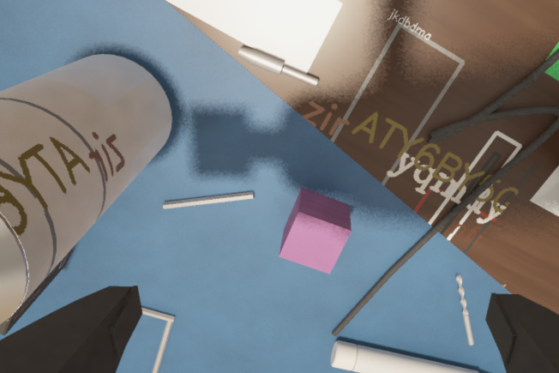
**To get the tool pointing straight at the plug at x=274, y=65, which way do I go and by how much? Answer in a sentence.**
The in-plane displacement between the gripper axis and the plug at x=274, y=65 amounts to 2.0 centimeters to the left and 3.9 centimeters up.

**My fingers vs the marker at x=415, y=370: how far apart, left to right? Answer in a sentence.**
The lateral shift required before the jaws line up with the marker at x=415, y=370 is 5.7 centimeters to the right.

**Does the drill bit at x=465, y=310 appear on the left or right relative to the tool tip? Answer in a sentence.**
Aligning the TCP with the drill bit at x=465, y=310 requires a shift to the right.

**Q: in the gripper frame, how should the end effector translate to align with the hex key at x=162, y=345? Answer in a sentence.**
Before approaching the hex key at x=162, y=345, the arm must first move 10.0 centimeters to the left and 13.2 centimeters down.

**fingertips—the can at x=52, y=171 distance? Answer in a sentence.**
Right now, the can at x=52, y=171 is 8.4 centimeters from the gripper tips.

